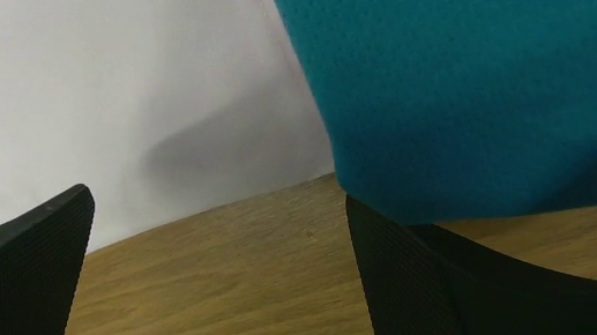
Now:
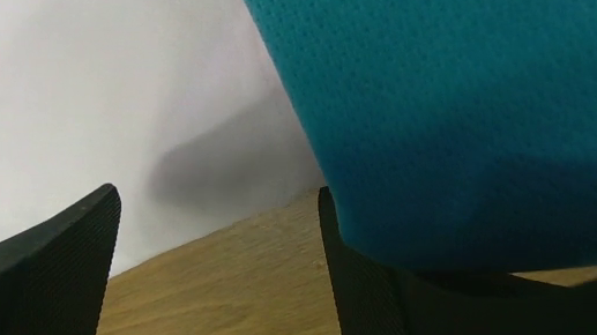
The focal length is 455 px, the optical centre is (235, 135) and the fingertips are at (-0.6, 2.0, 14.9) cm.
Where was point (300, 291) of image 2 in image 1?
[290, 259]
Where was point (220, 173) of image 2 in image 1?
[217, 149]
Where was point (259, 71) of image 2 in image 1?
[266, 47]
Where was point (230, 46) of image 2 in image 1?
[234, 22]
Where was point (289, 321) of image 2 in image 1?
[278, 289]
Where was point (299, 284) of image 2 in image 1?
[289, 252]
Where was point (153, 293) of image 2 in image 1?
[144, 262]
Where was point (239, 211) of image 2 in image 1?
[235, 189]
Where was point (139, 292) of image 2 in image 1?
[130, 261]
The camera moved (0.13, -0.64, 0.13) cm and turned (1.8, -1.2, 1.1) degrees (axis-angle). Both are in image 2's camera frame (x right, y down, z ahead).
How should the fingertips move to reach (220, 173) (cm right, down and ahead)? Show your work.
In image 1: (217, 149)
Lens distortion: small
Without the rotation = (217, 149) rotated by (-1.8, 1.2, -1.1) degrees = (227, 164)
Parallax in y = 164 − 173 = -9 px, too small to triangulate
Depth by eye ≈ 16.3 cm
Right of the camera = (x − centre x) × depth ÷ focal length = (220 − 235) × 16.3 ÷ 455 = -0.5 cm
Down from the camera = (y − centre y) × depth ÷ focal length = (173 − 135) × 16.3 ÷ 455 = 1.4 cm
From the fingertips = (right, down, depth) − fingertips = (-0.5, 1.4, 16.3) − (-0.6, 2.0, 14.9) = (0.1, -0.6, 1.4) cm
If I closed now, would that point be between the fingertips? maybe
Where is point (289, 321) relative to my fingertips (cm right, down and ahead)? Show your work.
In image 1: (278, 289)
Lens distortion: small, but the point shifts too little to triangulate reliably
Depth by eye ≈ 17.6 cm
Right of the camera = (x − centre x) × depth ÷ focal length = (289 − 235) × 17.6 ÷ 455 = 2.1 cm
Down from the camera = (y − centre y) × depth ÷ focal length = (321 − 135) × 17.6 ÷ 455 = 7.2 cm
From the fingertips = (right, down, depth) − fingertips = (2.1, 7.2, 17.6) − (-0.6, 2.0, 14.9) = (2.7, 5.2, 2.7) cm
If I closed now, would that point be between the fingertips? no
